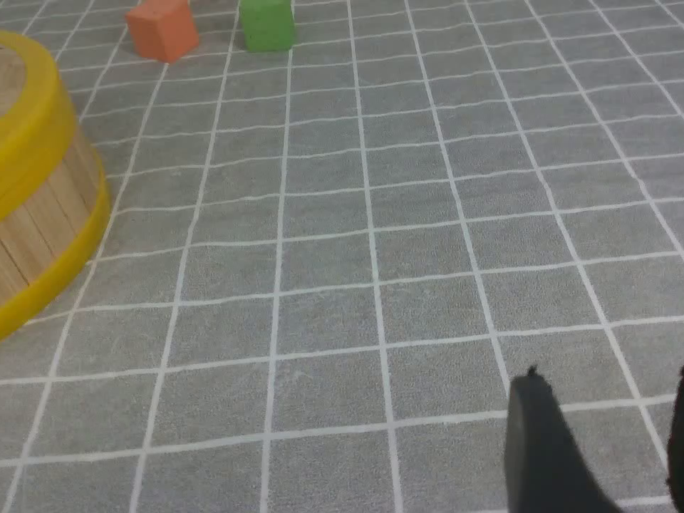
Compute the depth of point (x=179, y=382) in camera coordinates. Around 29 cm.
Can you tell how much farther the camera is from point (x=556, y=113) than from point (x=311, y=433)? 14 cm.
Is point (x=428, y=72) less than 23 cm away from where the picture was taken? No
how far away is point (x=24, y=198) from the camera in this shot I'd say 31 cm.
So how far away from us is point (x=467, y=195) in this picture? That's 36 cm.
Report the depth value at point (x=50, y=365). Looks like 30 cm.
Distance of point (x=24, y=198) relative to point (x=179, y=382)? Best guess: 12 cm.
